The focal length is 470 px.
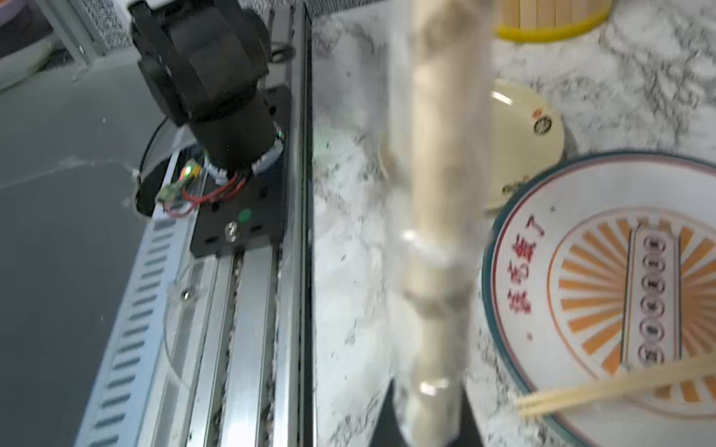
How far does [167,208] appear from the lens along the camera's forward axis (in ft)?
1.413

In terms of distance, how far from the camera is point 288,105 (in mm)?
496

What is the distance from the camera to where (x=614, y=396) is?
0.240m

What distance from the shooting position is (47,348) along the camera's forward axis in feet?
1.235

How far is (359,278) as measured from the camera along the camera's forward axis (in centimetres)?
34.3

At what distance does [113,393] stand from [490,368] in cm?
23.3

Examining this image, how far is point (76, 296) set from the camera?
15.77 inches

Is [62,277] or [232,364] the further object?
[62,277]

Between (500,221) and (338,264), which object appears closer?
(500,221)

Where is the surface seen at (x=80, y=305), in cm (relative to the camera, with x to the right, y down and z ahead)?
(-19.9, 5.1, 39.4)

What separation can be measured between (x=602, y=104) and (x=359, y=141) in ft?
0.738

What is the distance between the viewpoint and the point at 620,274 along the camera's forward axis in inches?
11.07

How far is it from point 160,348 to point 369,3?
1.698 feet

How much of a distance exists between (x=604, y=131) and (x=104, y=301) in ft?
1.337

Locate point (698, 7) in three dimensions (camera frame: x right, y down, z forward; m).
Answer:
(0.371, -0.217, 0.437)

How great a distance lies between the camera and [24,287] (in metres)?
0.422

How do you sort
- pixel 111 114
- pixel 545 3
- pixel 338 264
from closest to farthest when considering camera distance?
pixel 338 264 → pixel 545 3 → pixel 111 114

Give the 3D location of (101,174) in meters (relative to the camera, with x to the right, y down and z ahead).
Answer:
(-0.245, -0.050, 0.498)

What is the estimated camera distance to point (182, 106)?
35.6cm

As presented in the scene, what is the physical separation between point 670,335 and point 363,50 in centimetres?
42.2

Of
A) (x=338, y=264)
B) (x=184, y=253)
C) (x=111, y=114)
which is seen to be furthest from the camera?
(x=111, y=114)

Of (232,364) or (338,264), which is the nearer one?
(232,364)

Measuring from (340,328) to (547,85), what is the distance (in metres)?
0.283
